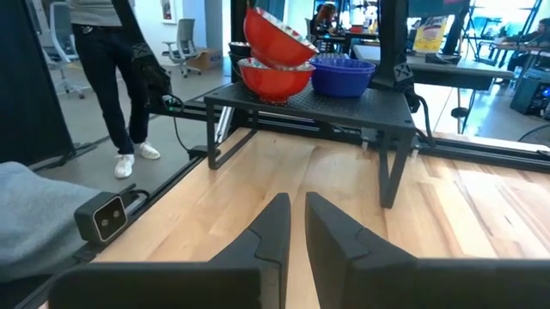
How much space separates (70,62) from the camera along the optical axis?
3426 mm

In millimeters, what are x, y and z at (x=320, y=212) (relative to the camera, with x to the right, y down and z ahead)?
(15, 17, 87)

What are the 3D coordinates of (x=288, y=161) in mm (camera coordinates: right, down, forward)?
(33, 10, 563)

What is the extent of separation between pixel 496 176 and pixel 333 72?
1.298ft

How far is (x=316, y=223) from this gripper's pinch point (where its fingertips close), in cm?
2.1

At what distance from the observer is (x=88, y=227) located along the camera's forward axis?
12.45 inches

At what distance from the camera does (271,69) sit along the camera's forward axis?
392 millimetres

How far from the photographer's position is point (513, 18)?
159.64 inches

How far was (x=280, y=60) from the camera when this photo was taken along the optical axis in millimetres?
386

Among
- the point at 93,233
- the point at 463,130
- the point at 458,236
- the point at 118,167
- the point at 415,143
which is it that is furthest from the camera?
the point at 118,167

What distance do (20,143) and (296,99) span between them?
2328 mm

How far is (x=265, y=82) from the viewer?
0.406m

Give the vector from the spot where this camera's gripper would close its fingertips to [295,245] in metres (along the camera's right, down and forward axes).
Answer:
(0.019, 0.094, 0.248)

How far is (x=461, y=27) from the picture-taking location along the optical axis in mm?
1136

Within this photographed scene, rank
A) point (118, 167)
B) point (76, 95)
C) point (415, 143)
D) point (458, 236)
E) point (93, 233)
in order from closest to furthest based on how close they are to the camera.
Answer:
1. point (93, 233)
2. point (458, 236)
3. point (415, 143)
4. point (118, 167)
5. point (76, 95)

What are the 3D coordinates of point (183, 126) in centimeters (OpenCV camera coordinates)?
(-90.2, -30.8, 286.2)

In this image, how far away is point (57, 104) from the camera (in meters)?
2.118

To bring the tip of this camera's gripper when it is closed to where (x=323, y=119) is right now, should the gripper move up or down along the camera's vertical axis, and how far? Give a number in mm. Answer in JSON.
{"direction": "up", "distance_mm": 72}

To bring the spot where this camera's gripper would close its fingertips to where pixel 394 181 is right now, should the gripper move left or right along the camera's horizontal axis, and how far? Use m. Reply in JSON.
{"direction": "right", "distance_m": 0.169}

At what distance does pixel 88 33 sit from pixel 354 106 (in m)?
1.742

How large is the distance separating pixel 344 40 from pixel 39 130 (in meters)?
3.151

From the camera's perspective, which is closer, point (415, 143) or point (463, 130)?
point (415, 143)

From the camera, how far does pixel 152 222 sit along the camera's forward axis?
381mm

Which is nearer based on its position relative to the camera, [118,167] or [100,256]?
[100,256]

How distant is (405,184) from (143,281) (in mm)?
535

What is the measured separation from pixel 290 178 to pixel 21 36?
7.511 feet

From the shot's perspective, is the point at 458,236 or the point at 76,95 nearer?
the point at 458,236
